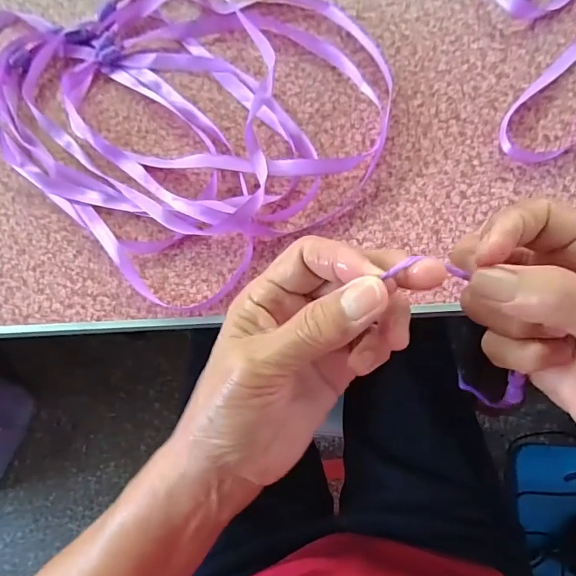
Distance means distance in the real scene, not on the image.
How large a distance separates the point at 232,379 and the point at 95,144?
0.753 ft

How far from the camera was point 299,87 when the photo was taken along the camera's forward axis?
34.0cm

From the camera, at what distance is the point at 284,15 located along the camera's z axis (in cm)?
35.4

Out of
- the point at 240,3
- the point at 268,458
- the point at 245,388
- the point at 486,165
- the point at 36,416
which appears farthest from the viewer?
the point at 36,416

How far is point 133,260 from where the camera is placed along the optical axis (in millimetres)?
316

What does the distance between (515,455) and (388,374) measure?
0.22m

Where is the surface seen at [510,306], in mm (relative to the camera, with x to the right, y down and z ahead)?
(94, 10, 190)

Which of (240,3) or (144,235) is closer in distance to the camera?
(144,235)

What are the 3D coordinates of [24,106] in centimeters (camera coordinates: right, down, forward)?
(-19.3, -12.9, 35.1)

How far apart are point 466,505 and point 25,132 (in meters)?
0.51

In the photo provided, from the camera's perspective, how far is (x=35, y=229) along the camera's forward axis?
331 mm

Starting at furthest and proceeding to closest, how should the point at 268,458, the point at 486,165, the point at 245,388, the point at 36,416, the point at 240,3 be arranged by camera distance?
1. the point at 36,416
2. the point at 240,3
3. the point at 486,165
4. the point at 268,458
5. the point at 245,388

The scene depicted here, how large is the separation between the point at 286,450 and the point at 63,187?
0.25 m

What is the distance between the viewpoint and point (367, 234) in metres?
0.31

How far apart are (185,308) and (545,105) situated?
0.28m

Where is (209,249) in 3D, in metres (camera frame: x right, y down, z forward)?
(-0.054, -0.023, 0.314)

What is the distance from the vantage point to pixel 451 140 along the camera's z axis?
320 millimetres

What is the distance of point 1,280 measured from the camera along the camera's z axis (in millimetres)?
323

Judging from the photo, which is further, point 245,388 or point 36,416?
point 36,416

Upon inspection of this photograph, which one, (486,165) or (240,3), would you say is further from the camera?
(240,3)

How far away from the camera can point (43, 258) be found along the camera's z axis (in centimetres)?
32.5

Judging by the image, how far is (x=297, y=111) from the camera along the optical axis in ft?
1.10

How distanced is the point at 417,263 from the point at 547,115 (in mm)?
207
